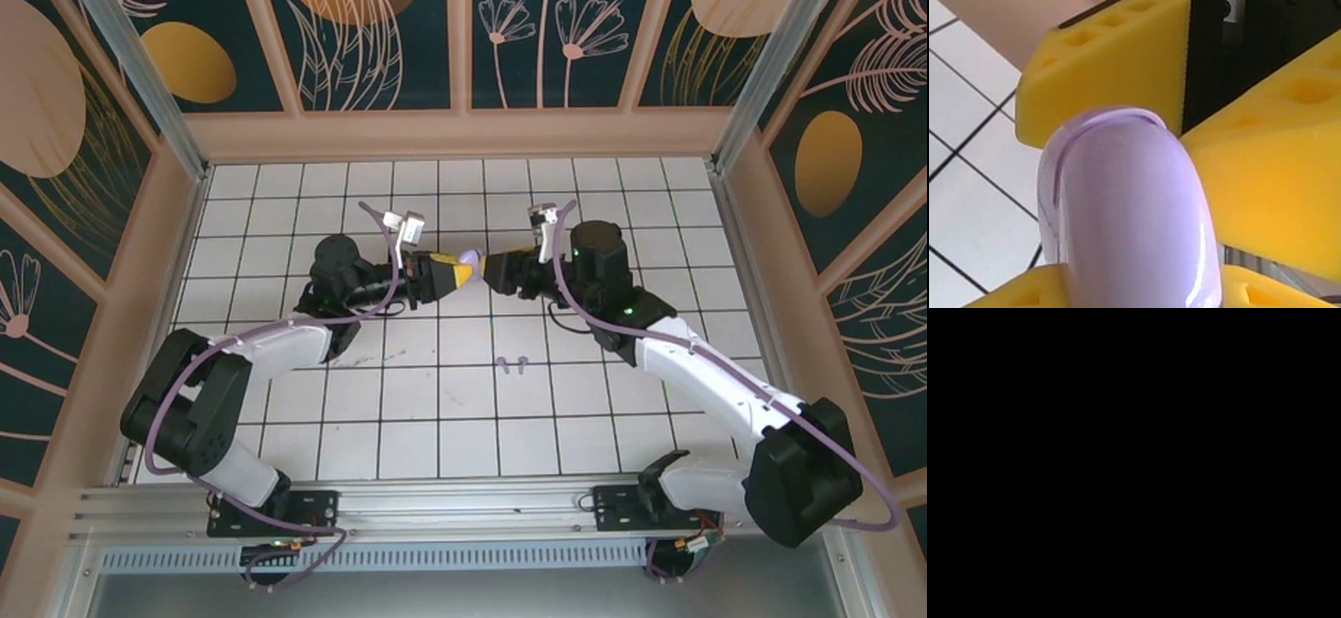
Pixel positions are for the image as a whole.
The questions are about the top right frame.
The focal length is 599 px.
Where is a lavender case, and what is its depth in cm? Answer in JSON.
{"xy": [1127, 247], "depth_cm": 7.3}
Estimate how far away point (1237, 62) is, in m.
0.186
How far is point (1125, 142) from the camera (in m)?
0.083
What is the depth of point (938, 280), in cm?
38.1
